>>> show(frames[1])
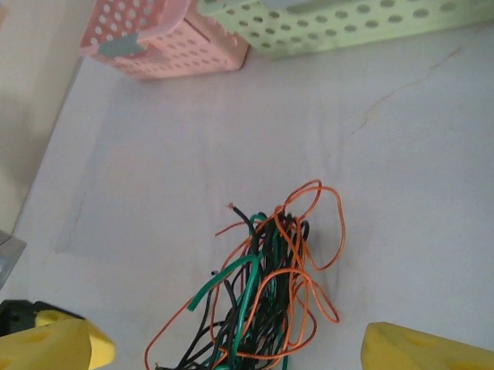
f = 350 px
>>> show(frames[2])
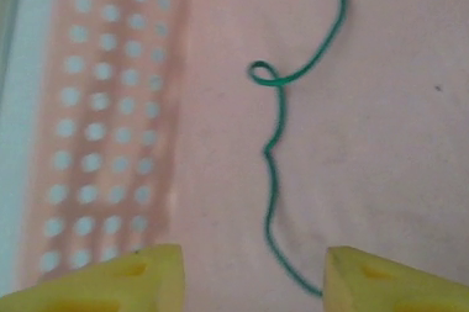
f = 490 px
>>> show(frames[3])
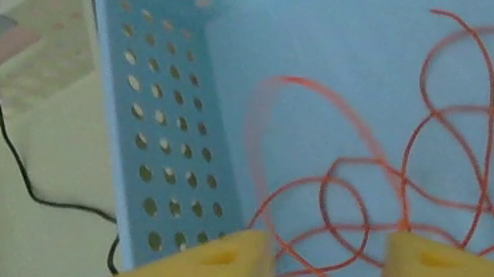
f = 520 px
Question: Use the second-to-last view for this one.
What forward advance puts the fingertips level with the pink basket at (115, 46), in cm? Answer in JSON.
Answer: {"result_cm": 15.6}

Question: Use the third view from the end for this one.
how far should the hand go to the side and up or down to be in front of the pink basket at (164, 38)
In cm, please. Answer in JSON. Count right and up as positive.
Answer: {"right_cm": -5.3, "up_cm": 7.1}

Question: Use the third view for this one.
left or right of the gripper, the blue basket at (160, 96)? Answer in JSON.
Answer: {"result": "left"}

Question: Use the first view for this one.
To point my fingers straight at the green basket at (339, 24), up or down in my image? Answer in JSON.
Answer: {"result": "up"}

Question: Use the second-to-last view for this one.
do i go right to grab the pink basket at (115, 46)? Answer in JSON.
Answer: {"result": false}

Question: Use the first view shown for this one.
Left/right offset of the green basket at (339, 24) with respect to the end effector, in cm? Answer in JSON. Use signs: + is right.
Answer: {"right_cm": 7.7}

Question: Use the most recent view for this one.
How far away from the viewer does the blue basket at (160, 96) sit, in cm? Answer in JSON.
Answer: {"result_cm": 26.1}

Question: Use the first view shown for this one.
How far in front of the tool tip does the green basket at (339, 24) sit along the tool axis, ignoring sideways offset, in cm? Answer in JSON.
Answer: {"result_cm": 20.0}

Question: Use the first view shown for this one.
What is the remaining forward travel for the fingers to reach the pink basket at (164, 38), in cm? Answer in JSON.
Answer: {"result_cm": 27.2}

